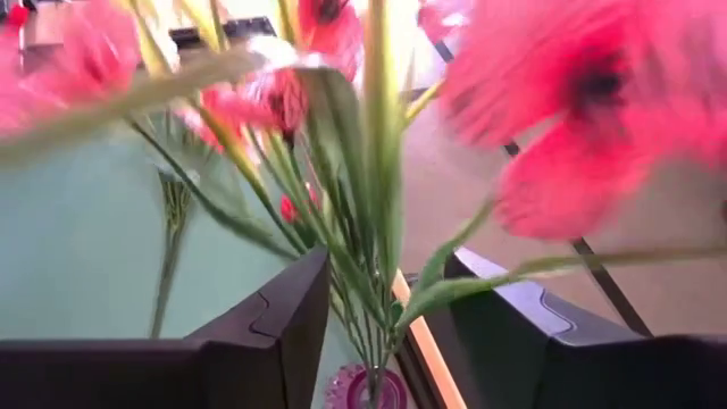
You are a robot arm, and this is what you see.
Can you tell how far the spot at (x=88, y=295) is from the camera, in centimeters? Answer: approx. 33.0 centimeters
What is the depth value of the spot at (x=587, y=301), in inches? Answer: approx. 54.0 inches
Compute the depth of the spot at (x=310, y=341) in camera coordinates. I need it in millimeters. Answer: approx. 80 millimeters
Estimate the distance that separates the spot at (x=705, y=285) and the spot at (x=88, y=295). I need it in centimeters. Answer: approx. 203.7 centimeters
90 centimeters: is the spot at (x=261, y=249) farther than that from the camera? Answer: no
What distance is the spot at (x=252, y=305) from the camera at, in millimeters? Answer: approx. 69 millimeters
